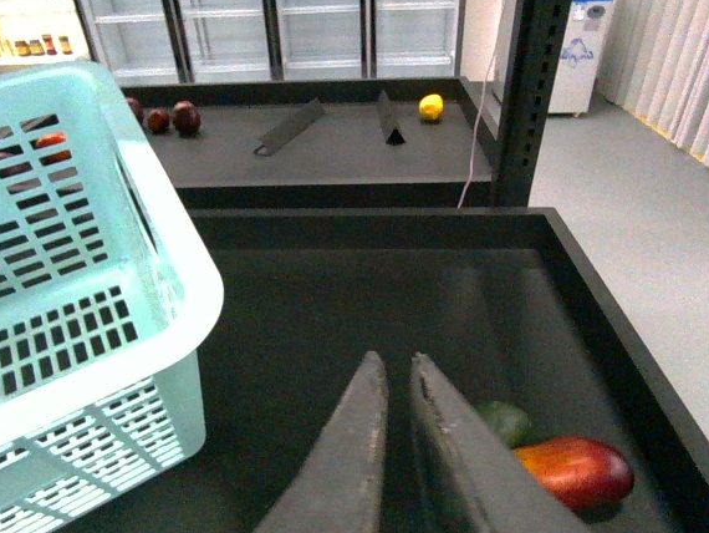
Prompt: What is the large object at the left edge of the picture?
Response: A pale green plastic basket

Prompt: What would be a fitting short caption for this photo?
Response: Gripper over a nearly empty produce bin

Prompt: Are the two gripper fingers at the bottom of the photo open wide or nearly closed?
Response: Nearly closed

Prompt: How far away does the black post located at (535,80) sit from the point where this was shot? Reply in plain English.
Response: Approximately 72.9 centimetres.

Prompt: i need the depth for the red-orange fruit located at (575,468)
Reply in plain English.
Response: 46.2 centimetres.

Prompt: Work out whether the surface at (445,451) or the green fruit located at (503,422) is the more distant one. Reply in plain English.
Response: The green fruit located at (503,422) is the more distant one.

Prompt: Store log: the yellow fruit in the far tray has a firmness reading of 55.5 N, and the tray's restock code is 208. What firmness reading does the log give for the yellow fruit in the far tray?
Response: The log gives a firmness reading of 55.5 N.

